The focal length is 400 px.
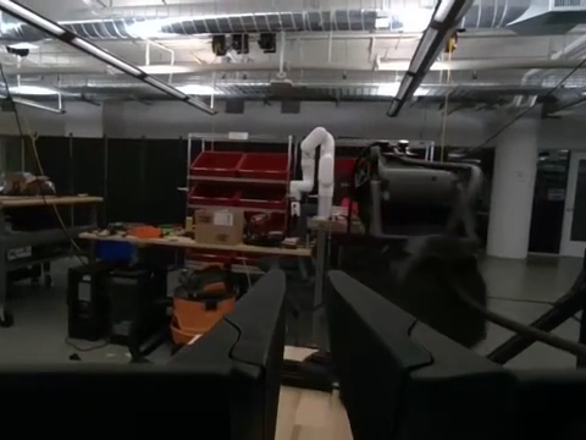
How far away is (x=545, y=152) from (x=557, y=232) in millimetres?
1014

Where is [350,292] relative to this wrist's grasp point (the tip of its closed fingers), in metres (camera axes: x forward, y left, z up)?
(-0.020, -0.008, 0.004)

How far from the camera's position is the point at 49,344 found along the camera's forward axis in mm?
2722

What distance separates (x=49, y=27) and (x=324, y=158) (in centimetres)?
271.2

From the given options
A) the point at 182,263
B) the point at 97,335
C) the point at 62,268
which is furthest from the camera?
the point at 62,268

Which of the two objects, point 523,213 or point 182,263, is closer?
point 182,263

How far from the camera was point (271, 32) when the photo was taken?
3477 mm

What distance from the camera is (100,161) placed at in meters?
4.524

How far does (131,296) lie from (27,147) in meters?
2.985

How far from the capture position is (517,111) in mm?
4995

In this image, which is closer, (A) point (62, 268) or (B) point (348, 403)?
(B) point (348, 403)

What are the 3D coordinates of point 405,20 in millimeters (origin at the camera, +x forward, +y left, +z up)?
(3144, -882, 1568)

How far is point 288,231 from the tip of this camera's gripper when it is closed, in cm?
285.9

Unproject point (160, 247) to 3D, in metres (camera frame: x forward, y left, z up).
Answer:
(2.970, 1.014, -0.210)

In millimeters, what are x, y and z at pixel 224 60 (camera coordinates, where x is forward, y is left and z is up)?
(4297, 760, 1742)

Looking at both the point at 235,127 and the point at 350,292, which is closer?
the point at 350,292

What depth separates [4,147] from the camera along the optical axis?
4462mm

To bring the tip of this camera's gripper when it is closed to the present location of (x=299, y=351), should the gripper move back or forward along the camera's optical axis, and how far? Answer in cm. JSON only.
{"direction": "forward", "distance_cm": 76.3}

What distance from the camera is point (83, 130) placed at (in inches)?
197.14

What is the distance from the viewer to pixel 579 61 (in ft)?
12.420

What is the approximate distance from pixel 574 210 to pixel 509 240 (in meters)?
0.858

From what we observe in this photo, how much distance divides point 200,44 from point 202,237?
92.28 inches

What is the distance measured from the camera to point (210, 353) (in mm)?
61

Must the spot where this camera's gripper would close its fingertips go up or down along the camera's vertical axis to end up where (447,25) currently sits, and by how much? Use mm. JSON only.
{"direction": "up", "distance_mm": 1231}

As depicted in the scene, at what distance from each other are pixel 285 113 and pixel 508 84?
2504 millimetres

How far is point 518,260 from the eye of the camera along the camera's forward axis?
525.3cm

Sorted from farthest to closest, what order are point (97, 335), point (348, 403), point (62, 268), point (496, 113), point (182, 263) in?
point (496, 113) → point (62, 268) → point (182, 263) → point (97, 335) → point (348, 403)
